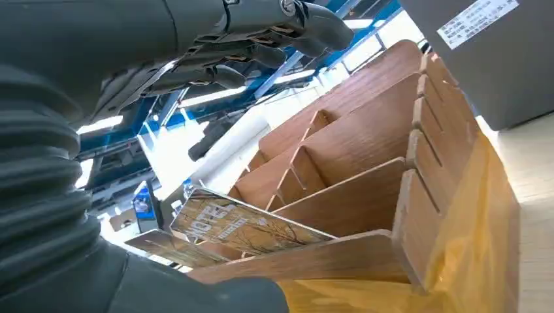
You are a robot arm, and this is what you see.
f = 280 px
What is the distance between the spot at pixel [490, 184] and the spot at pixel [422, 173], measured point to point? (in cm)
8.5
